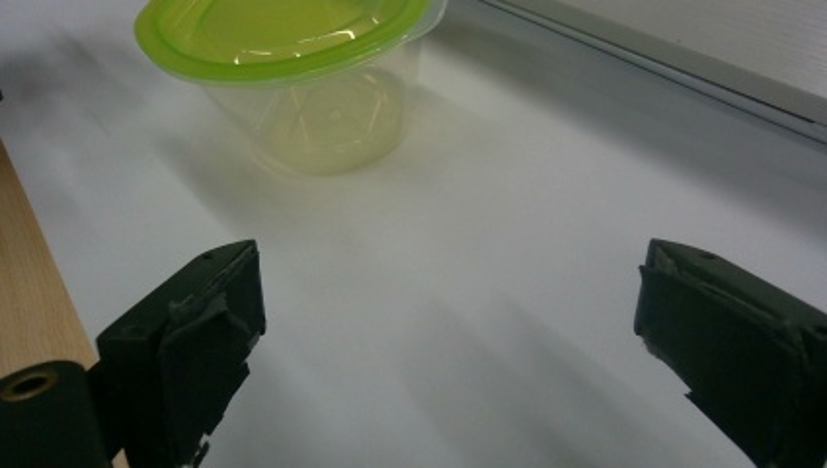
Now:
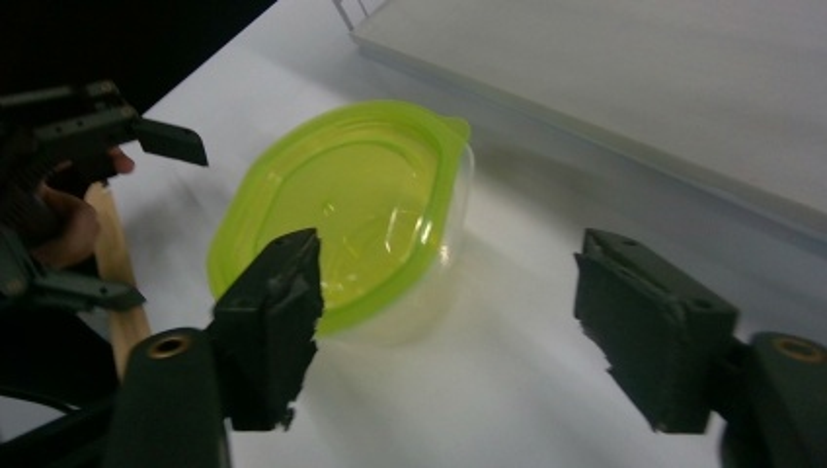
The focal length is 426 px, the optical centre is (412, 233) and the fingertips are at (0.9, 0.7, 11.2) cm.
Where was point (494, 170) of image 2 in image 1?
[448, 40]
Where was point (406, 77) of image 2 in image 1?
out of view
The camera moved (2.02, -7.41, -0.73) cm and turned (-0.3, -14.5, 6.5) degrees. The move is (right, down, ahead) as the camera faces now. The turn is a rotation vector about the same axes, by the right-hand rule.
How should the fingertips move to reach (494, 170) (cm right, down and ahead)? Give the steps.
Same point in image 1: (448, 40)
Lens distortion: small
Corrected for the turn = (448, 40) rotated by (0.3, 14.5, -6.5) degrees = (537, 18)
Shift in y = 18 - 170 = -152 px
Pixels from centre = 18 - 233 = -215 px
Depth = (focal length * move down - pixels from centre * move ahead) / shift = (426 * (-7.41) - (-215) * (-0.73)) / (-152) = (-3156.66 - 156.95) / (-152) = -3313.61 / (-152) = 21.8 cm
Right of the camera = (x - centre x) * depth / focal length = (494 - 412) * 21.8 / 426 = 4.2 cm
Down from the camera = (y - centre y) * depth / focal length = (170 - 233) * 21.8 / 426 = -3.2 cm
Offset = (right, down, depth) - fingertips = (4.2, -3.2, 21.8) - (0.9, 0.7, 11.2) = (3.3, -3.9, 10.6) cm
Would the fingertips close on that exact spot? no
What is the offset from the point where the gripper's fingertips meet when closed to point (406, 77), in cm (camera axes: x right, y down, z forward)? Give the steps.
Same point in image 1: out of view, so can't triangulate
Depth: about 28.6 cm
Right of the camera = (x - centre x) * depth / focal length = (406 - 412) * 28.6 / 426 = -0.4 cm
Down from the camera = (y - centre y) * depth / focal length = (77 - 233) * 28.6 / 426 = -10.5 cm
Offset = (right, down, depth) - fingertips = (-0.4, -10.5, 28.6) - (0.9, 0.7, 11.2) = (-1.3, -11.2, 17.4) cm
Would the fingertips close on that exact spot? no
